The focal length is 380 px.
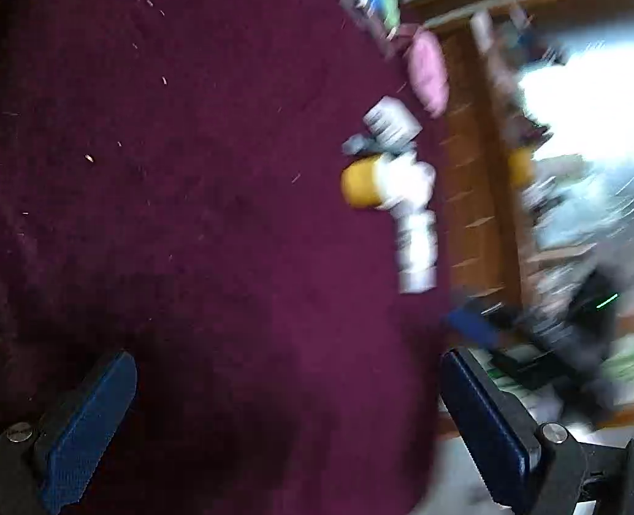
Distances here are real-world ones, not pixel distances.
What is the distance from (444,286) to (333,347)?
0.289 meters

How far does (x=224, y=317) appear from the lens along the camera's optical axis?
20.2 cm

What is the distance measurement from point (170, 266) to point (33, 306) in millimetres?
73

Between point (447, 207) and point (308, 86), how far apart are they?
34.5 centimetres

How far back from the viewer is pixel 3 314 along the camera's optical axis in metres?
0.107

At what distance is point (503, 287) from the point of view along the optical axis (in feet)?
3.142

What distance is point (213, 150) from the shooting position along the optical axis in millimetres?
208

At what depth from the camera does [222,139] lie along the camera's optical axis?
0.214 metres

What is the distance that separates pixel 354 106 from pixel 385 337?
0.233 metres

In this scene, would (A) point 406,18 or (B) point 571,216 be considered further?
(B) point 571,216

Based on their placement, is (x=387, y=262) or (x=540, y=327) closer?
(x=540, y=327)

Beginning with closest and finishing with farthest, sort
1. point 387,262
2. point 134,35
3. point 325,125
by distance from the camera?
1. point 134,35
2. point 325,125
3. point 387,262

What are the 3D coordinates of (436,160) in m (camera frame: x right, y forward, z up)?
(0.190, 0.555, 0.149)

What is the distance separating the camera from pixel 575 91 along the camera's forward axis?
105.2 cm

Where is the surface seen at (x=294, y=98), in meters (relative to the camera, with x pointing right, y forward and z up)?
(-0.017, 0.280, 0.126)

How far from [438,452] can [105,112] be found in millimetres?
557

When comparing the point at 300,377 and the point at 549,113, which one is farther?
the point at 549,113

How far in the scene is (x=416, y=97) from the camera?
21.05 inches

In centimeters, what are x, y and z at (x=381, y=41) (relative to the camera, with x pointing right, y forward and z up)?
(9.5, 45.3, 29.5)

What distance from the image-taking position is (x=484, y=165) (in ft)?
3.359

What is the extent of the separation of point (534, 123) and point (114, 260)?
1.313 metres

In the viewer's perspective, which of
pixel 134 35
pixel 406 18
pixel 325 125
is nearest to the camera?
pixel 134 35

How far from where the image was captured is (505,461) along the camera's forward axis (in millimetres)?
71
